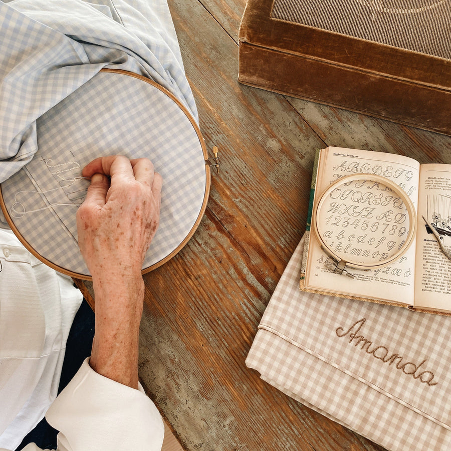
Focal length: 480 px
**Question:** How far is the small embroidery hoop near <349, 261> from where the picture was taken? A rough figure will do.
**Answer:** Approx. 57 cm

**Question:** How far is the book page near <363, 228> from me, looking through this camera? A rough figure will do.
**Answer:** Approx. 59 cm

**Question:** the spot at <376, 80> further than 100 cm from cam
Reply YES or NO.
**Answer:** NO

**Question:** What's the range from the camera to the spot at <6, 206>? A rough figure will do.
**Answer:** Approx. 57 cm

